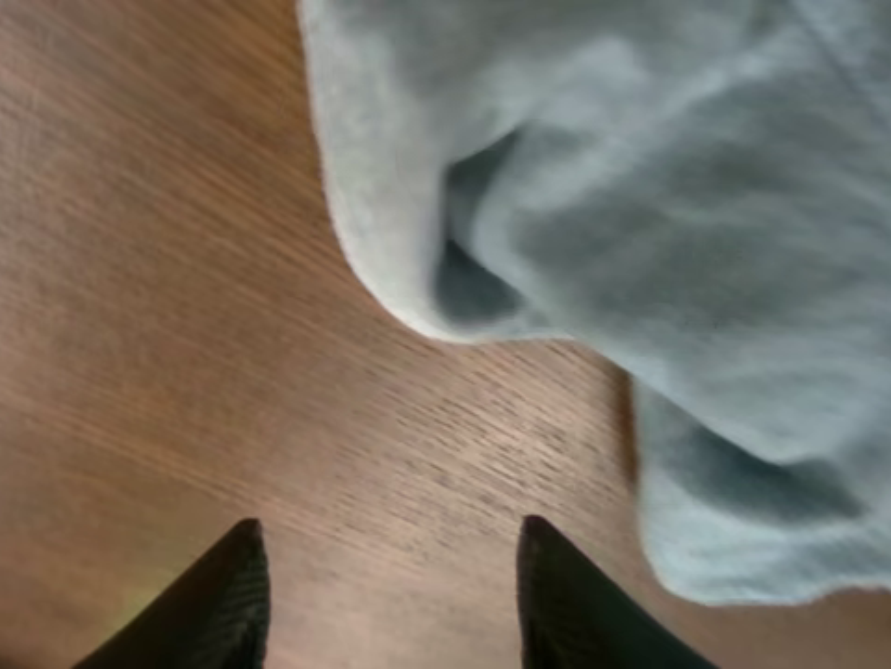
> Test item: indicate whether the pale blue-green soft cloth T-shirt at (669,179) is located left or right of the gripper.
right
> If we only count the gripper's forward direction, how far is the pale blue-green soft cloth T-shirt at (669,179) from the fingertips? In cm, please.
about 2.9 centimetres
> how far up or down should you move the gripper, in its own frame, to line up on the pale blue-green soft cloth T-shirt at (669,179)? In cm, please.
up: 5.2 centimetres
